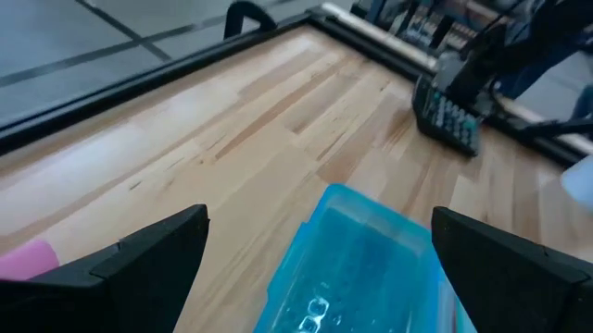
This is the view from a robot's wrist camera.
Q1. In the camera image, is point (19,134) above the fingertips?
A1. Yes.

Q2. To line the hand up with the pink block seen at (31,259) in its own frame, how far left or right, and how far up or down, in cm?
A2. 15.9 centimeters to the left and 4.8 centimeters down.

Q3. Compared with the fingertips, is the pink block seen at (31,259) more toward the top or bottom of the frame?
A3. Bottom.

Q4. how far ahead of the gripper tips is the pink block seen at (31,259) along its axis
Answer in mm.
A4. Approximately 41 millimeters.

